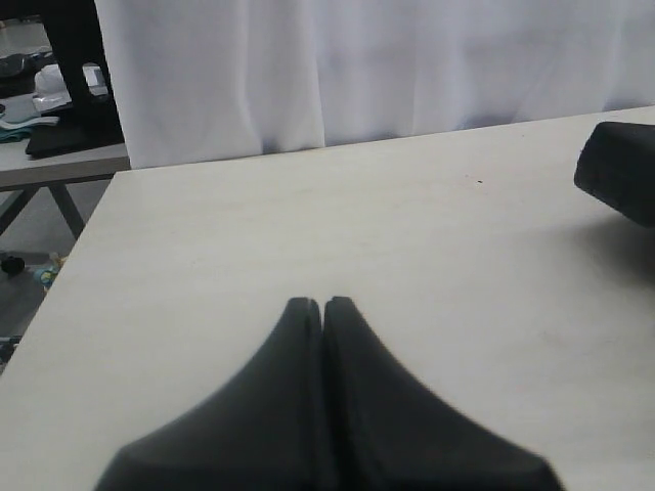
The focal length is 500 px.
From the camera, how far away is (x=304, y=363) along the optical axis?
0.084 meters

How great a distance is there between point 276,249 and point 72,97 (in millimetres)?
493

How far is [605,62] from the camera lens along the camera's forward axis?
69.3 centimetres

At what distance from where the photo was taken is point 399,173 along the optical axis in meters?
0.613

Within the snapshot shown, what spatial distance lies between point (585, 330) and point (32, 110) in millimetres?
928

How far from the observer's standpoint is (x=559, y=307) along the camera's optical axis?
15.34 inches

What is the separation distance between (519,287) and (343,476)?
0.382 meters

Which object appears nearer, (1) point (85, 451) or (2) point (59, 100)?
(1) point (85, 451)

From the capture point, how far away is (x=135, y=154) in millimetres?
683

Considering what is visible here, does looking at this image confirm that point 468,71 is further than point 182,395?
Yes

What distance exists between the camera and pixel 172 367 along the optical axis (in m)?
0.371

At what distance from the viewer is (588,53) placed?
26.95 inches

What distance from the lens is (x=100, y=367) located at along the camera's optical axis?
0.377 m

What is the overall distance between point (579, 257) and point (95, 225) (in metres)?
0.493

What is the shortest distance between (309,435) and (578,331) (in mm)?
361

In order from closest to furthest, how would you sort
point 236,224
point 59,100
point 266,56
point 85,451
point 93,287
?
point 85,451 → point 93,287 → point 236,224 → point 266,56 → point 59,100

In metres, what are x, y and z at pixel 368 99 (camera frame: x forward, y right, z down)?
(0.690, 0.060, -0.169)

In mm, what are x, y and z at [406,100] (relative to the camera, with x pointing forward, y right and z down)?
(696, 112, -169)

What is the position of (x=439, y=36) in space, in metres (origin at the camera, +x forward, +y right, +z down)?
(0.655, 0.147, -0.241)

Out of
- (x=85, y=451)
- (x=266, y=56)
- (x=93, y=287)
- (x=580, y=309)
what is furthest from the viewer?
(x=266, y=56)

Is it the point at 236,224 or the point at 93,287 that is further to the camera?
the point at 236,224

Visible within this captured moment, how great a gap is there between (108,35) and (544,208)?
0.526m

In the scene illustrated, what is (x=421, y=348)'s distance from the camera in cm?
36.6
